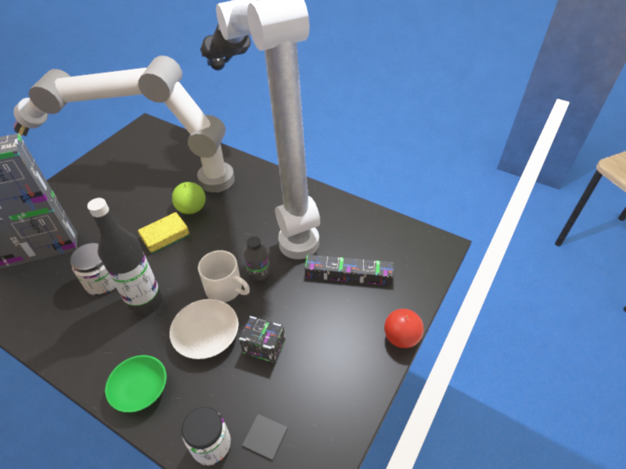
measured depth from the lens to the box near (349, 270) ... 104 centimeters.
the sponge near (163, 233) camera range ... 113 centimeters.
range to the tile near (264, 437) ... 83 centimeters.
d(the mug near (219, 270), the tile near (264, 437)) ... 39 centimeters.
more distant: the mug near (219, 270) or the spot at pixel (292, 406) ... The mug near (219, 270).
